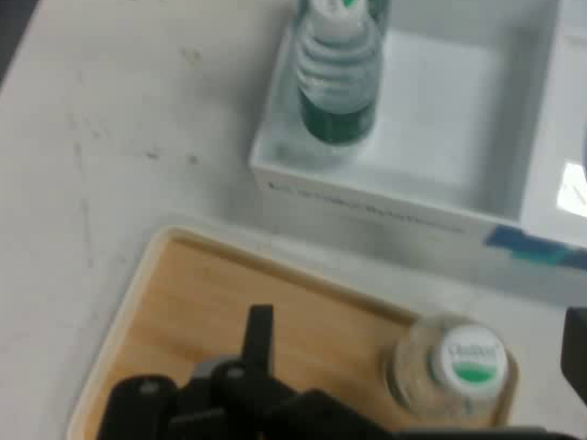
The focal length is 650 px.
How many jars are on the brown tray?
Just one
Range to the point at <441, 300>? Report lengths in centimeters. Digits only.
50.6
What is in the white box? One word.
Bottles
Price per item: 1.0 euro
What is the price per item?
1.0 euro
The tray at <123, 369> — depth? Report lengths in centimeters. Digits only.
51.5
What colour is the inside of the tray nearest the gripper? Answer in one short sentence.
It is light brown.
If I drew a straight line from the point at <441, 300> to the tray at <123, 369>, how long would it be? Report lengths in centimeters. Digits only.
25.3
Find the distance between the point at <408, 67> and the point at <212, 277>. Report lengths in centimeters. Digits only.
24.2
